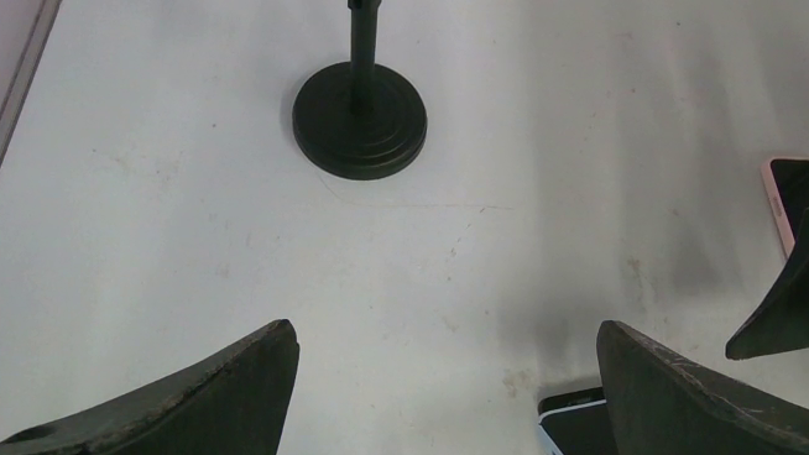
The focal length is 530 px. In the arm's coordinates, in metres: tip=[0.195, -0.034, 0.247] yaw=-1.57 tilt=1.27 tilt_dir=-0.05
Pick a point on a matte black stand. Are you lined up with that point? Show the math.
Matte black stand: pixel (360, 119)
Going straight down, the gripper lands at: (393, 421)
Gap right in the picture: about -0.037 m
Gap up in the picture: about 0.238 m
Picture right, in the arm's axes = (cos(yaw), sin(yaw)) = (cos(-1.57), sin(-1.57)) = (0.001, -1.000)
Picture up, in the arm's axes = (-sin(yaw), cos(yaw)) = (1.000, 0.001)
Move = gap right * picture right + gap up * picture up = -0.037 * (0.001, -1.000) + 0.238 * (1.000, 0.001) = (0.238, 0.037) m
New position = tip + move = (0.195, -0.034) + (0.238, 0.037) = (0.433, 0.003) m
Length of the move = sqrt(0.238^2 + 0.037^2) = 0.241 m
Lined up (within 0.02 m)? 0.241 >= 0.02, so no
